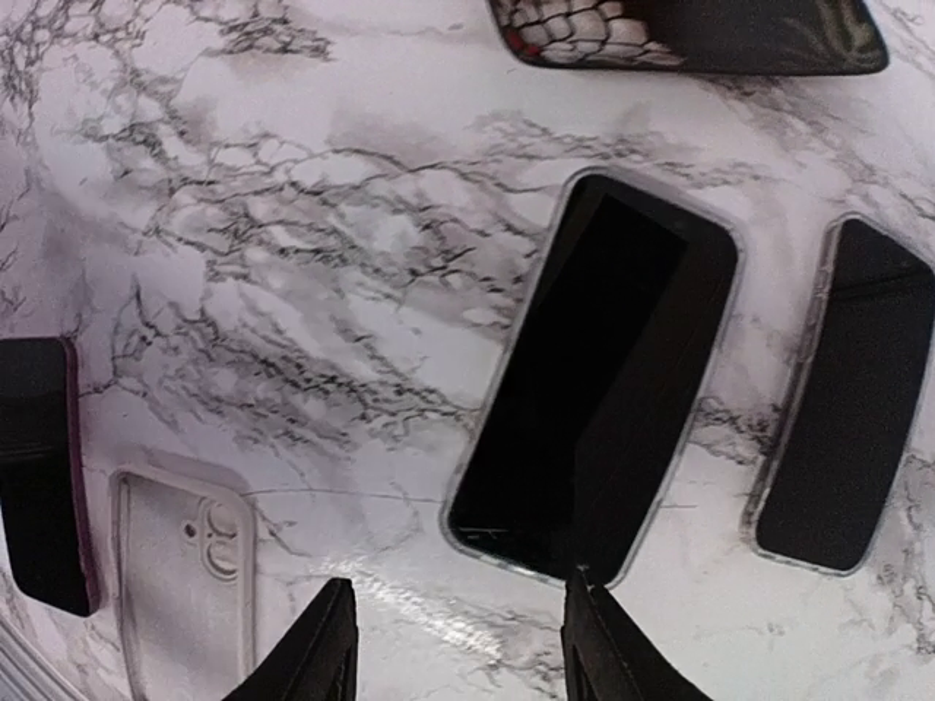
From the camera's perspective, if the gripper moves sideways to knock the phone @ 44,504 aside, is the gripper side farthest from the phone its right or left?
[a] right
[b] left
[a]
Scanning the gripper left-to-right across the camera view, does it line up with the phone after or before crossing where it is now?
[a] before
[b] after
[a]
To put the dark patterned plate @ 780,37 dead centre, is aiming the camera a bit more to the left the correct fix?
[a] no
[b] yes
[a]
